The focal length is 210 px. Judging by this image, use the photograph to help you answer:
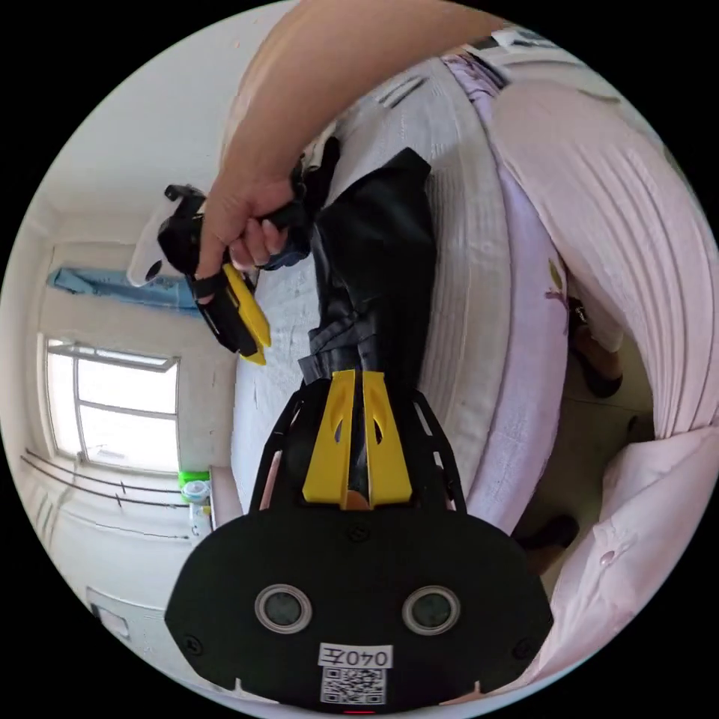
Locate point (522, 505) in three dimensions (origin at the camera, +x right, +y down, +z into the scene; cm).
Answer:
(15.4, 13.6, 14.2)

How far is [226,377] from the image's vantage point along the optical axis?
6.614 ft

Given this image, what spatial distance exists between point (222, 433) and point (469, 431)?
8.643 ft

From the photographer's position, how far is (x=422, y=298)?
24.2cm

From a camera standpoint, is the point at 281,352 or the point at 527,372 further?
the point at 281,352

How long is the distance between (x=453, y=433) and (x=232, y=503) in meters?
2.345

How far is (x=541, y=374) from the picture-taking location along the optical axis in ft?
0.494

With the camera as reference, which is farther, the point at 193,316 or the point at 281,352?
the point at 193,316

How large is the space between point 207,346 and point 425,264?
237.9cm

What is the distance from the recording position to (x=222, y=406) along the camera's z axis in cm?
201.5

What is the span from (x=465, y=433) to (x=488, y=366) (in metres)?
0.072

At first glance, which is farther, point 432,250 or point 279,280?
point 279,280

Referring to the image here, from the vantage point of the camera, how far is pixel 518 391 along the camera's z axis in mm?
164

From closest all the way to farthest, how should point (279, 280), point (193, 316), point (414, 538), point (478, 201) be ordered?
1. point (414, 538)
2. point (478, 201)
3. point (279, 280)
4. point (193, 316)

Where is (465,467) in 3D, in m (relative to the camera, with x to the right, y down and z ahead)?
(0.106, 0.106, 0.191)

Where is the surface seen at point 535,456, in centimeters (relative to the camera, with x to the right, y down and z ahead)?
(15.7, 8.3, 14.4)

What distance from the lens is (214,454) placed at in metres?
2.002

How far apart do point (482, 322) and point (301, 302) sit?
1.805ft

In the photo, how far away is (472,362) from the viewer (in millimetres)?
200

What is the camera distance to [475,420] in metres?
0.191

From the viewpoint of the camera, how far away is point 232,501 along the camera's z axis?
1.611 meters

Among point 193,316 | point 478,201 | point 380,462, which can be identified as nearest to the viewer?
point 380,462

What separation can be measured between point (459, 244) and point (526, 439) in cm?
22.5
